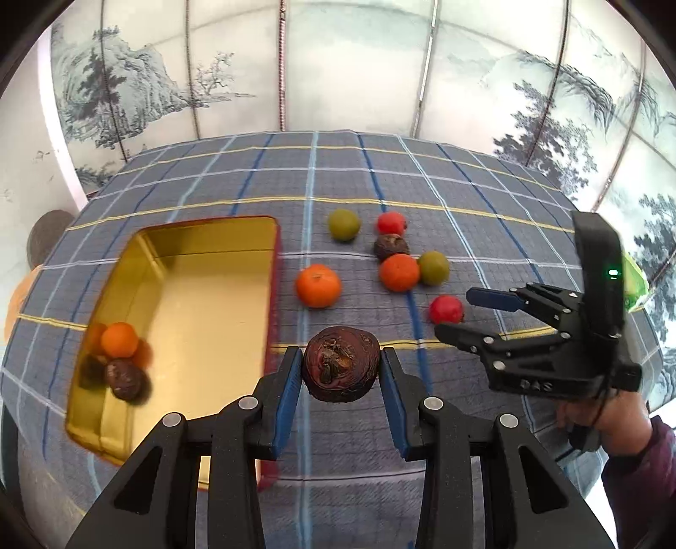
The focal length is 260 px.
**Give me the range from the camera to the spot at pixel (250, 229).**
roughly 0.250 m

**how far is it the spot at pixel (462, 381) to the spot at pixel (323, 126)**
roughly 0.926 m

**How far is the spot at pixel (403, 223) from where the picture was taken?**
roughly 0.291 m

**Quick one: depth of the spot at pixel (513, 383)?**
roughly 0.123 m

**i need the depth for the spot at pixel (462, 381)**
roughly 0.196 m

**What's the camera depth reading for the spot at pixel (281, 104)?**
roughly 0.737 m

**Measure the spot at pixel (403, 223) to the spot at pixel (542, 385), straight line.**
roughly 0.228 m

